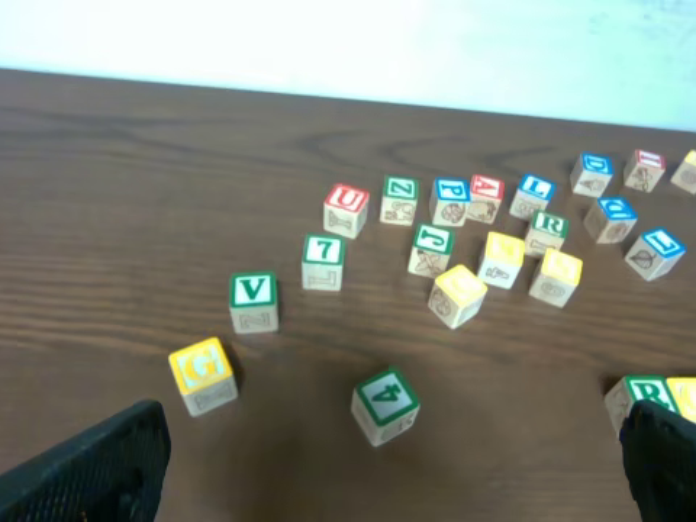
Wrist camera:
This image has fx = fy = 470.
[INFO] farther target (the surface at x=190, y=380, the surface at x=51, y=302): surface at x=51, y=302
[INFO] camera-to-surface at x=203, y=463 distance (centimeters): 28.4
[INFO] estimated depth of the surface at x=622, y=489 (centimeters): 27.8
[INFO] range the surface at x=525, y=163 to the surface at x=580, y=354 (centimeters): 24.0
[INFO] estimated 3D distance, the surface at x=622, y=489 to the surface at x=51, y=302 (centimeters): 40.7
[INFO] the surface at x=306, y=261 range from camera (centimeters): 35.0
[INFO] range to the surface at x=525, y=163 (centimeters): 50.0
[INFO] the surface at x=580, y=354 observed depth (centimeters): 34.2
